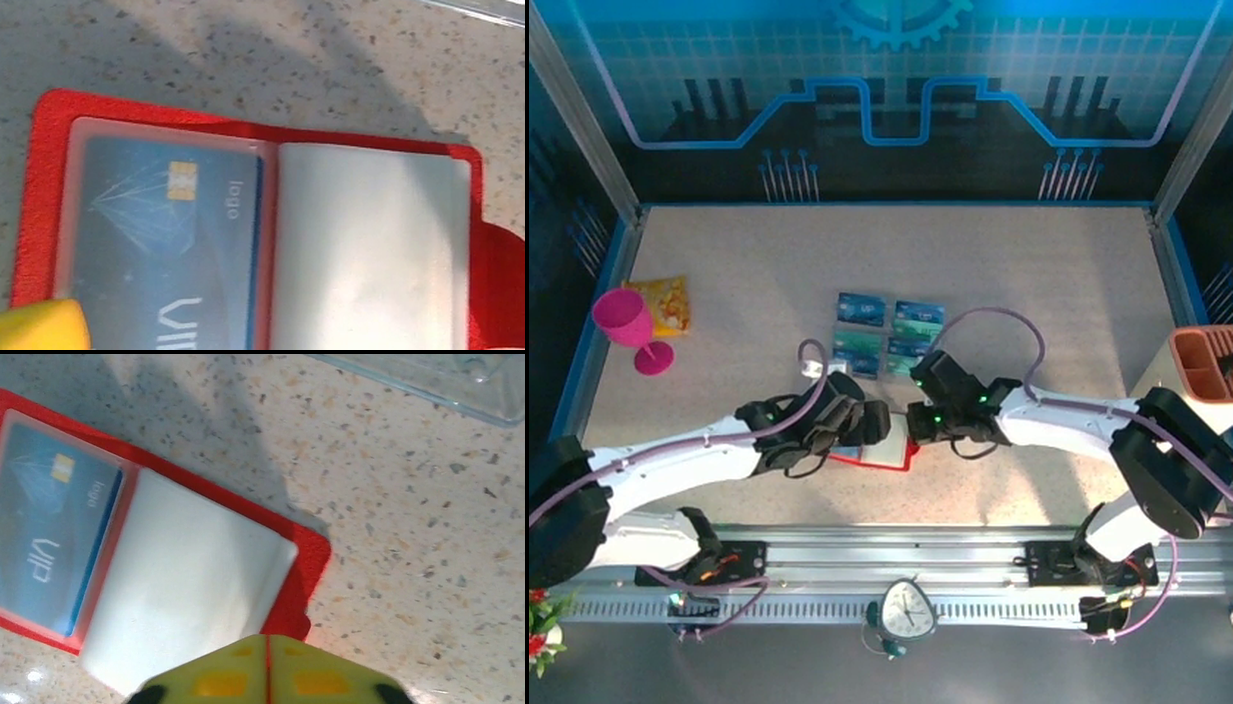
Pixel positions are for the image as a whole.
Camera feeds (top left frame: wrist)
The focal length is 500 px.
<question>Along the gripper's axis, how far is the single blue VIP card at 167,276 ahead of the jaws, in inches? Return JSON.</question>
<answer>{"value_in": 1.7}</answer>
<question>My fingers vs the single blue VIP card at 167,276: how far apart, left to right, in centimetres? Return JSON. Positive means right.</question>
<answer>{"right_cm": -4.3}</answer>
